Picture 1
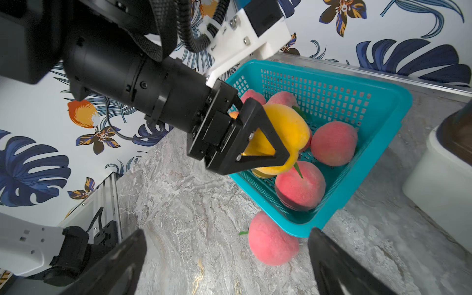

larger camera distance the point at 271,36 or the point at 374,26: point at 374,26
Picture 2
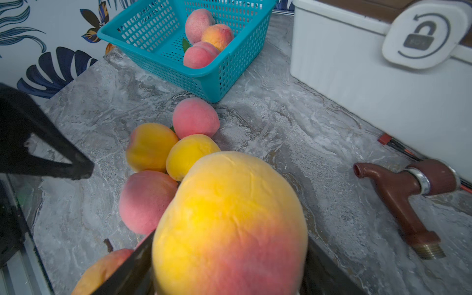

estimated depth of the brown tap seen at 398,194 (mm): 195
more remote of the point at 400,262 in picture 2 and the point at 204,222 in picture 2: point at 400,262 in picture 2
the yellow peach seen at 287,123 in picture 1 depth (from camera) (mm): 192
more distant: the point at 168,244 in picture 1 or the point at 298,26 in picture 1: point at 298,26 in picture 1
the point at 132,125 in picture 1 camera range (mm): 595
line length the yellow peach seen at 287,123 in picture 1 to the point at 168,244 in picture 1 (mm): 366
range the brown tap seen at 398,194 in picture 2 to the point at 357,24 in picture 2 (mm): 190
